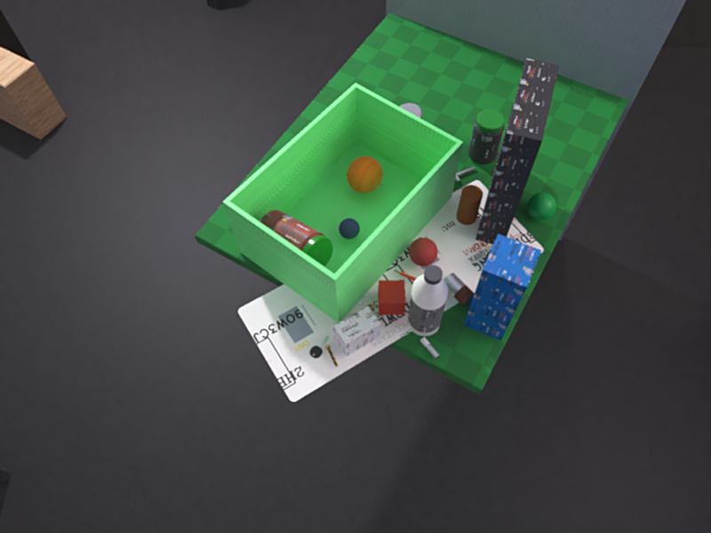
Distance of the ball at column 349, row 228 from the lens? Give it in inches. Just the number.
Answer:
46.4
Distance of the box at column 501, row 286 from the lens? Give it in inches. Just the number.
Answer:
37.4
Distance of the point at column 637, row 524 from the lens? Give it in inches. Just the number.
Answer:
58.8
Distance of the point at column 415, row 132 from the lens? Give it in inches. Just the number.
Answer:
46.5
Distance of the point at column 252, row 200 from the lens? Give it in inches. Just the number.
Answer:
44.1
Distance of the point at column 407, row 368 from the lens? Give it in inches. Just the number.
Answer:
67.4
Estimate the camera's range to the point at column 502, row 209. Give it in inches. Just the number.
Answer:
43.4
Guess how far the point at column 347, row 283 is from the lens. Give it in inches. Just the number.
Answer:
40.7
